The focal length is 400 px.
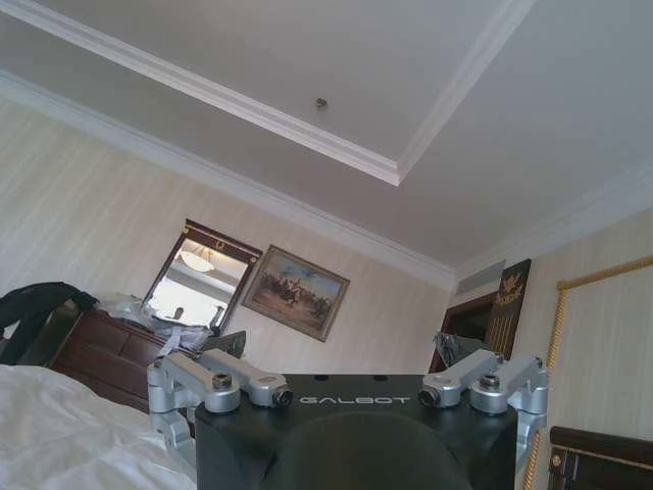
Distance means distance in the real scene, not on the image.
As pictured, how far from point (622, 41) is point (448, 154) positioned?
105.8 cm

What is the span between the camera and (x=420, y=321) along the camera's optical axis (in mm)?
3765

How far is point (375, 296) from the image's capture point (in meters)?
3.77

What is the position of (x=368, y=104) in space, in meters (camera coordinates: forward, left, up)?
(2.535, -0.296, 0.914)

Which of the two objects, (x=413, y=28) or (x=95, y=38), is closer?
(x=413, y=28)

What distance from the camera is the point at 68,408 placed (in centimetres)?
111.8

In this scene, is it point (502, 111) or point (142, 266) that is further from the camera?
point (142, 266)

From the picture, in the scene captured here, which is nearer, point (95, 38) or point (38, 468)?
point (38, 468)

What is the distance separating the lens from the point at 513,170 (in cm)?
243.5

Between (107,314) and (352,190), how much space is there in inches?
82.85

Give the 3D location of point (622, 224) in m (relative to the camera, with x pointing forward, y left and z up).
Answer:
(2.063, -1.569, 0.126)

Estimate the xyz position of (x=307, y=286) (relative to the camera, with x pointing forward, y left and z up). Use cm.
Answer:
(367.7, 13.4, -35.2)

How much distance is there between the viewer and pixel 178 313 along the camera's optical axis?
3377mm

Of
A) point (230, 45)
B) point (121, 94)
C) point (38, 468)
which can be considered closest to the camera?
point (38, 468)

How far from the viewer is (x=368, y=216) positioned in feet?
11.91

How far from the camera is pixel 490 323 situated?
286.2cm

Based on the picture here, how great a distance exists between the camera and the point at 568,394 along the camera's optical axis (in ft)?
6.28

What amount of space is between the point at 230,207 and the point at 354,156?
1410mm

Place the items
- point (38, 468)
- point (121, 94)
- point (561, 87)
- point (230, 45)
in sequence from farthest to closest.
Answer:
point (121, 94) → point (230, 45) → point (561, 87) → point (38, 468)

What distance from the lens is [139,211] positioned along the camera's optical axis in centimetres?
364.4

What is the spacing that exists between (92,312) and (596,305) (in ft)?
10.43

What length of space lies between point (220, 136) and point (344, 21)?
161.8 centimetres

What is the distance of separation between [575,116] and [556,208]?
80.3 cm
